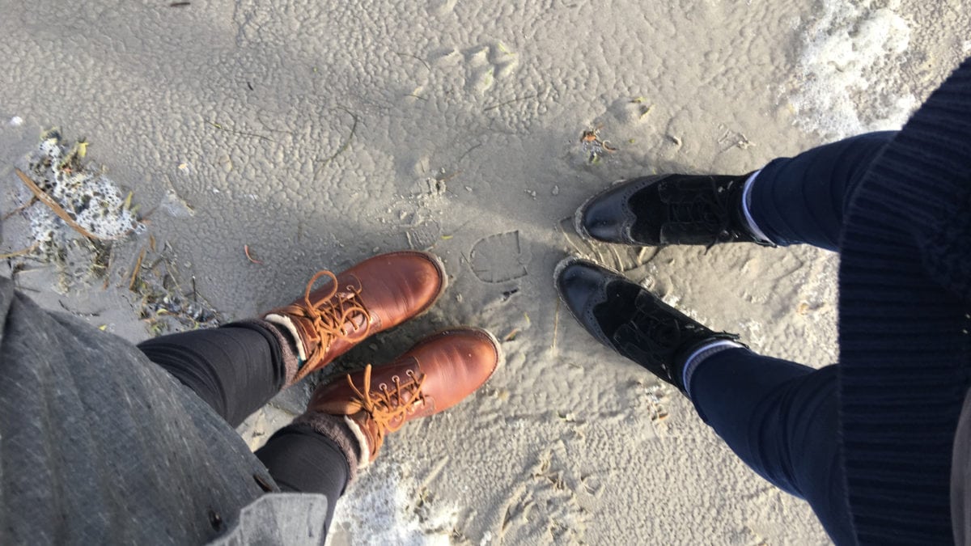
Q: Compute the depth of point [252, 114] in camera coordinates. I need it in cm.
A: The depth is 95.1cm.
Q: Tell me how far into the scene the boot lace knot at [334, 314] sits, measured from the camera. I need it in cm.
A: It's roughly 92.5cm from the lens.
Q: For this image, determine the depth of the black suede shoe at [667, 212]. I need it in cm.
A: Close to 89.0cm.
Q: If you measured straight from the pair of black shoes at [650, 227] to the brown leather boot at [409, 386] with a ruler, what would you get? I need it in cm.
A: About 37.4cm.
Q: Where along the depth axis is the pair of brown boots at [372, 315], counting from the camera? I need it in cm.
A: It's about 95.0cm away.
Q: Less than 200cm between the lens and the pair of black shoes at [650, 227]?
A: yep
